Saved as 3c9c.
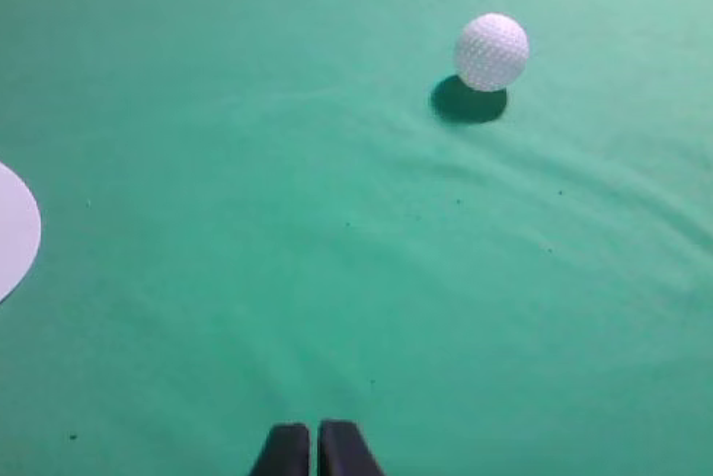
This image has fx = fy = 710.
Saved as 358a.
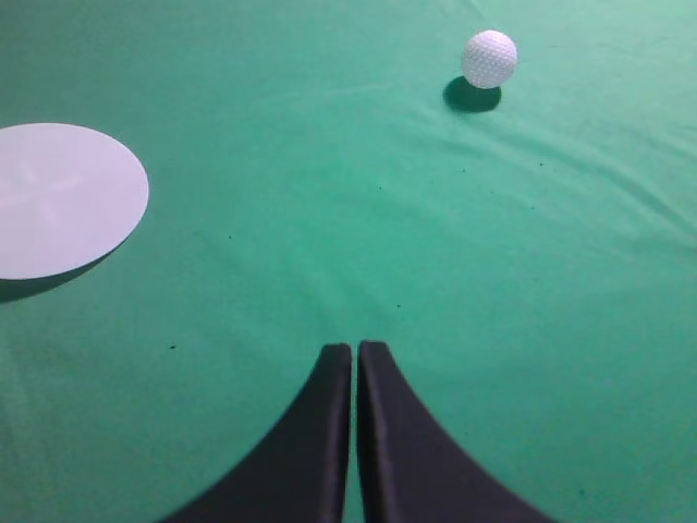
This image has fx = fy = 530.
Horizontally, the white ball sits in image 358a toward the right.
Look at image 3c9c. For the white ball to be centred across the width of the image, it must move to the left.
